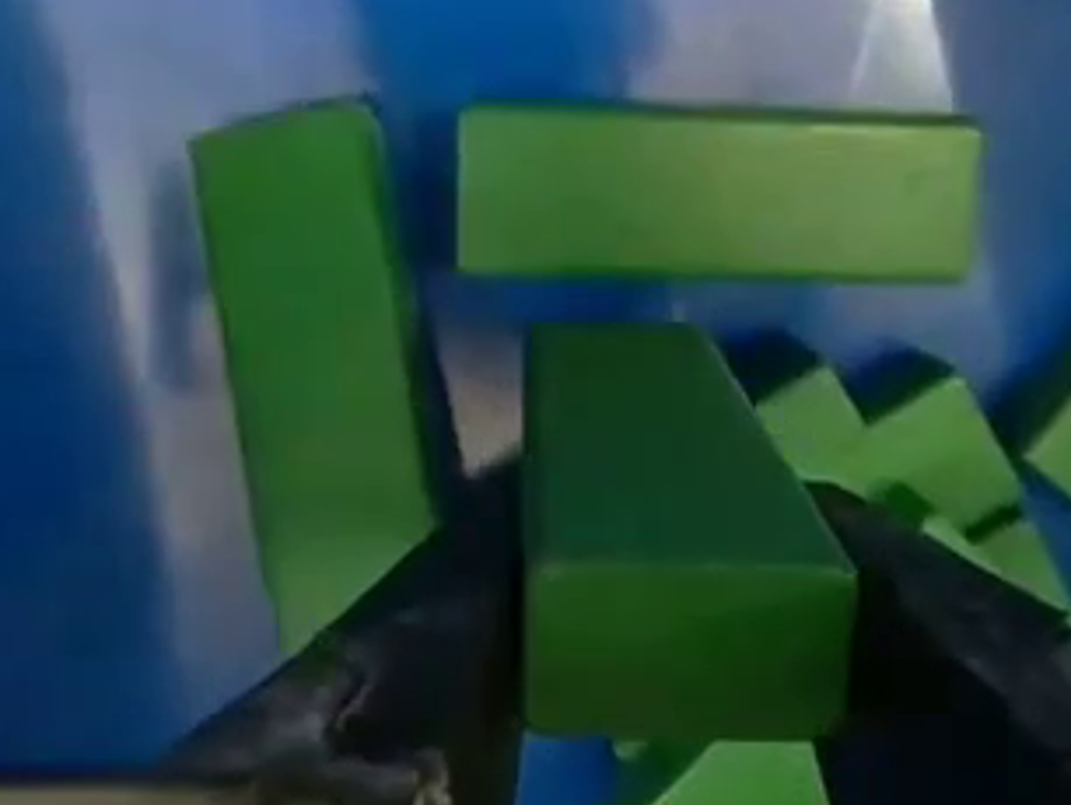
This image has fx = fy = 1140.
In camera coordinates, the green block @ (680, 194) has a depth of 15.4 centimeters.
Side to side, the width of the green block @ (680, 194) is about 2.2 centimeters.
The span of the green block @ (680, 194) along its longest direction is 7.1 centimeters.
